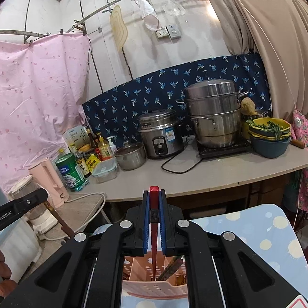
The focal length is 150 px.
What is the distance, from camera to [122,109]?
105.8 centimetres

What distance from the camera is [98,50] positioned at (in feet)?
3.177

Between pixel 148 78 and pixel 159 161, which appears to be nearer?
pixel 159 161

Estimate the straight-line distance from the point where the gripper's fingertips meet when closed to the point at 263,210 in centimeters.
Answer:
42.4

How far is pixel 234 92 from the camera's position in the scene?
56.0 cm

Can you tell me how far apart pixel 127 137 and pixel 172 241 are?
116.2 cm

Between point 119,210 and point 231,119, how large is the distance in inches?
29.73

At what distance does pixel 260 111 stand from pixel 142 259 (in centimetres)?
94.8

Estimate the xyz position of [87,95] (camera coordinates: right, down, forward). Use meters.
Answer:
(-0.586, -0.524, 1.143)

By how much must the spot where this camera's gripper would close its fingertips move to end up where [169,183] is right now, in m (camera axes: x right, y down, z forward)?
(0.064, 0.083, 0.477)

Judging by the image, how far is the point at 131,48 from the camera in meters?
0.938

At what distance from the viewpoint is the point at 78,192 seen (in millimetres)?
740

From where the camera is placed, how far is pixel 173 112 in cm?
81.0

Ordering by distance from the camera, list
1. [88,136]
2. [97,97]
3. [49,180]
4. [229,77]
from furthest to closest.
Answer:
[88,136]
[97,97]
[229,77]
[49,180]

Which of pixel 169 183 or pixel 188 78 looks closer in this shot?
pixel 169 183

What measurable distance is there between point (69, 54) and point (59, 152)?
2.540 ft

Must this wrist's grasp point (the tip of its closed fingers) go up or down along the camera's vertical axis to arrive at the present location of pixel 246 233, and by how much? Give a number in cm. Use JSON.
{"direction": "down", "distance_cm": 17.4}

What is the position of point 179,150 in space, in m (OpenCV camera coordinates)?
(0.147, -0.022, 0.849)

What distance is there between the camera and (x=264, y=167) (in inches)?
19.09

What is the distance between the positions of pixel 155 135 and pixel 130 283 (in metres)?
0.695

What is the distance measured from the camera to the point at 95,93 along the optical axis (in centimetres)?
113.4

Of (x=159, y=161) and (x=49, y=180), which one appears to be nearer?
(x=49, y=180)

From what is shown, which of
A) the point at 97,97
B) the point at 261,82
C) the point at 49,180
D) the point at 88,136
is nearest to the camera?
the point at 49,180

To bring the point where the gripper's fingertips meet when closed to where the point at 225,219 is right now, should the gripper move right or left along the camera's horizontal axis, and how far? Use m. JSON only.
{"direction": "right", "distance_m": 0.216}

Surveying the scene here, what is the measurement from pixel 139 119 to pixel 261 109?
2.595 feet

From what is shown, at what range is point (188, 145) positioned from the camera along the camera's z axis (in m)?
0.954

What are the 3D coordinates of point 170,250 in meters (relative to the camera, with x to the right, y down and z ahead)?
(0.008, 0.048, 0.062)
